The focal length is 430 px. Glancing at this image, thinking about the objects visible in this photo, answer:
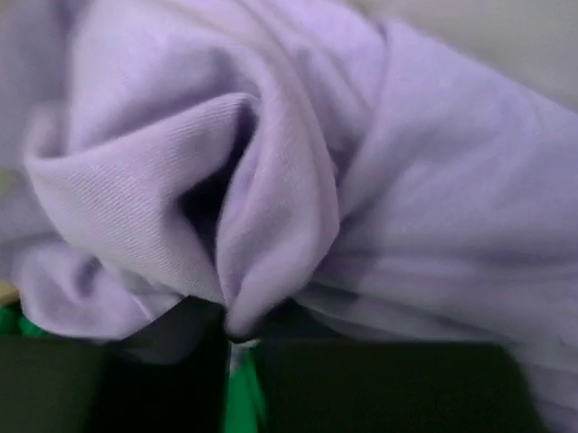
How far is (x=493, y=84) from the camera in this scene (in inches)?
5.40

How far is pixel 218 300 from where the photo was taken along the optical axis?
0.103 meters

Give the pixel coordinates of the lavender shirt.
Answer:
(353, 167)

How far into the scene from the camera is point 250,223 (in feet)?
0.332

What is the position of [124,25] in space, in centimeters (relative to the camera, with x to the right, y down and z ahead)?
(-5.2, -6.1, 13.3)

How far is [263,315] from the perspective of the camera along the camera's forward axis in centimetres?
9.4

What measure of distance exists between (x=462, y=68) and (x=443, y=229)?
0.170 ft

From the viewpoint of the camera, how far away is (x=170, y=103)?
12.3 centimetres

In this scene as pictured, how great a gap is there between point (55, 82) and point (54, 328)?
0.090m

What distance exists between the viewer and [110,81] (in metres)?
0.126

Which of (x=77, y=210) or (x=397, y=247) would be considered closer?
(x=77, y=210)

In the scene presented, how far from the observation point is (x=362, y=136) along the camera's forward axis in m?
0.143

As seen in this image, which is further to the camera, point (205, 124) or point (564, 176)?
point (564, 176)

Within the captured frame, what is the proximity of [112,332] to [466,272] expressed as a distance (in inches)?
4.54

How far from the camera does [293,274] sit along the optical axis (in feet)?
0.342

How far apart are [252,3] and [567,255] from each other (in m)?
0.132

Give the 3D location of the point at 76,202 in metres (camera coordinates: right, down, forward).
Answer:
(-0.056, -0.004, 0.110)
